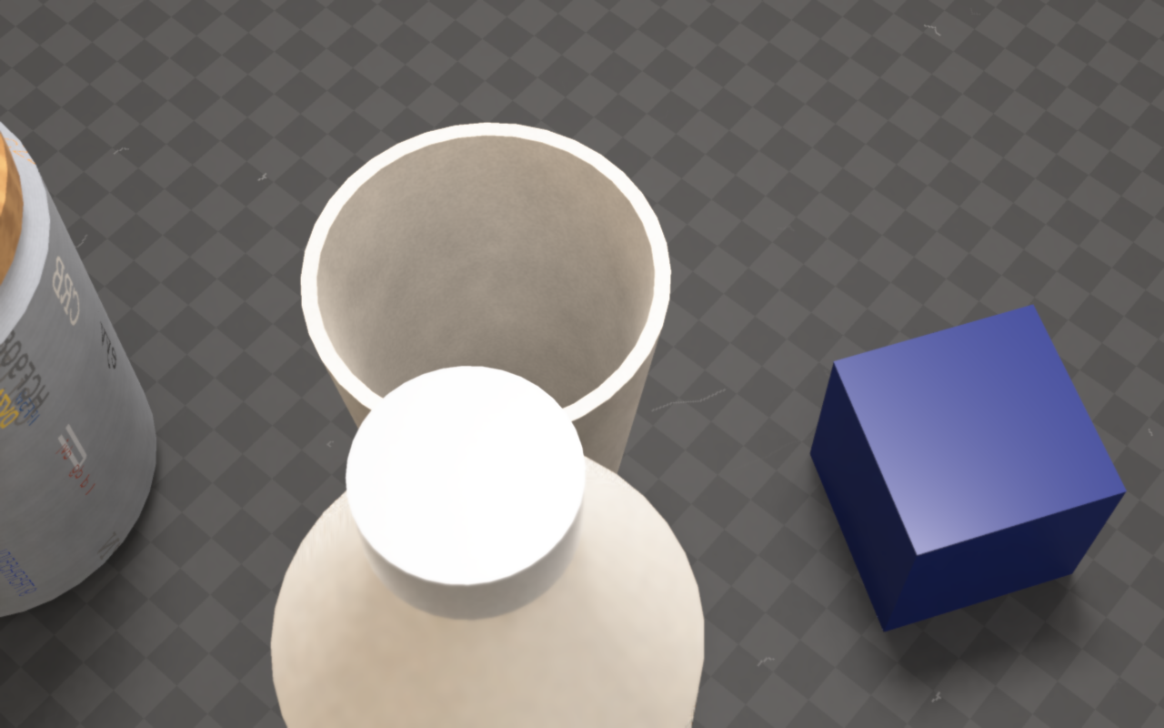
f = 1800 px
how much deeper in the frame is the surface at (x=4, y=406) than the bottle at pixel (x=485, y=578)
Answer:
5.3 inches
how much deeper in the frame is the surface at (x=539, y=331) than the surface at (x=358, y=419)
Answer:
2.6 inches
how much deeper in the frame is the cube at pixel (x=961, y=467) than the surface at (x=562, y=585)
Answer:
5.8 inches
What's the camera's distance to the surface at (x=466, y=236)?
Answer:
15.5 inches
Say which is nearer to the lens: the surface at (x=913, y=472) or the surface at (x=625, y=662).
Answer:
The surface at (x=625, y=662)
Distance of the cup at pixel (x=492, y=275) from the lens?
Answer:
16.0 inches
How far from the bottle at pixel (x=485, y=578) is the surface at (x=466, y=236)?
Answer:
7.2 inches
